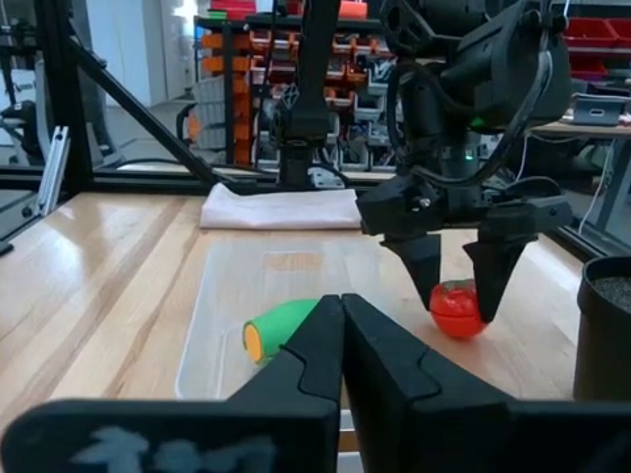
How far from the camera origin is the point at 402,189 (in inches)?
12.97

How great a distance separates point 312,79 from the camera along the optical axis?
2.026 ft

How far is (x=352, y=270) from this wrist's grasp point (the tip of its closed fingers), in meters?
0.38

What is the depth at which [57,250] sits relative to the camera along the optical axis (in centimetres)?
48.7

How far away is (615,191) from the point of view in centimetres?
260.8

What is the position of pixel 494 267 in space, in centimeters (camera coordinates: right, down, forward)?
(13.6, 2.4, 33.1)

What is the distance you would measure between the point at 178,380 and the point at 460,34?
1.111 feet

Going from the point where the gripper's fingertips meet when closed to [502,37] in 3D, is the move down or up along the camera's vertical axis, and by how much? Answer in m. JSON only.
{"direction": "up", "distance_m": 0.143}

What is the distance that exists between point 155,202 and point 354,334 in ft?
2.03

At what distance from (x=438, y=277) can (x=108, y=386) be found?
29.2cm

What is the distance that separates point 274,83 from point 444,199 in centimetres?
195.1

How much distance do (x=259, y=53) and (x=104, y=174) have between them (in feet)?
5.27

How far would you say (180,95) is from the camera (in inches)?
185.79

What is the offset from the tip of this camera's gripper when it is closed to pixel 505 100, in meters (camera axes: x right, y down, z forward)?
(0.113, -0.104, 0.162)

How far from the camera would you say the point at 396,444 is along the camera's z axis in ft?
0.21

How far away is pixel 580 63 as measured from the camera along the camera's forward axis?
356.9 centimetres

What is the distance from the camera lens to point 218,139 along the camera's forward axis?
2.43 metres

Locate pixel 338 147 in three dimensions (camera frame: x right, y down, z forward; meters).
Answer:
(0.111, -0.441, 2.128)

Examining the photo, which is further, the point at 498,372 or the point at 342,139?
the point at 342,139

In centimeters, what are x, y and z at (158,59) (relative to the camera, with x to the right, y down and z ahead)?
(-170.0, -191.0, 452.3)

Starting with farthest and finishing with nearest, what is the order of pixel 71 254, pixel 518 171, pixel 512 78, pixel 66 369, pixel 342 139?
pixel 518 171, pixel 342 139, pixel 71 254, pixel 66 369, pixel 512 78

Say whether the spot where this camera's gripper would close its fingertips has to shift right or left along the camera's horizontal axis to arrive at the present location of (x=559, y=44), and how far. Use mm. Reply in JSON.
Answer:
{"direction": "right", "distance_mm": 150}

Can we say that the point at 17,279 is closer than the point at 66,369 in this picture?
No

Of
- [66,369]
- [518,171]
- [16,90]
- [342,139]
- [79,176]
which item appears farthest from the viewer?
[16,90]

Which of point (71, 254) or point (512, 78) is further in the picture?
point (71, 254)

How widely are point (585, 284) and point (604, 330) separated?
0.101 ft

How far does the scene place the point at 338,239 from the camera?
55.9 centimetres
